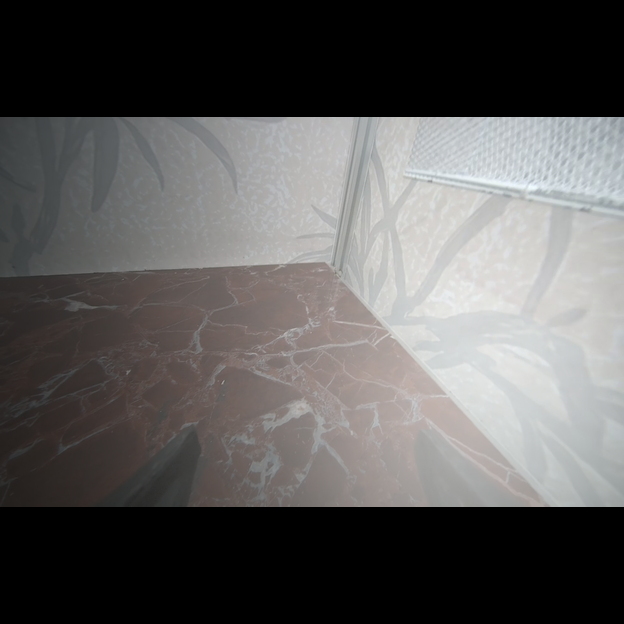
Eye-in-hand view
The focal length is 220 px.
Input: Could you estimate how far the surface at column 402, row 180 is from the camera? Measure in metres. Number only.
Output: 0.371
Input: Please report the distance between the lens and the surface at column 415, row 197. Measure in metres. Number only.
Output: 0.350
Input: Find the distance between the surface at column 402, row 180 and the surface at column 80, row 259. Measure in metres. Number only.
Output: 0.584
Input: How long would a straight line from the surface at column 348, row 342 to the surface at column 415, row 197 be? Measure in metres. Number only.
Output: 0.244
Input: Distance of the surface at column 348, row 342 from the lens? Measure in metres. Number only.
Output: 0.311
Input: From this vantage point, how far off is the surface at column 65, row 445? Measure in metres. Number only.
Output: 0.178
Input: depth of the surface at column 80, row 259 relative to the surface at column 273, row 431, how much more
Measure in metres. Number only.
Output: 0.192
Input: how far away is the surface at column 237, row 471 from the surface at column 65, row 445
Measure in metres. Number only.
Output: 0.142
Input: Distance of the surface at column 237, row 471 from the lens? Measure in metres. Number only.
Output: 0.177
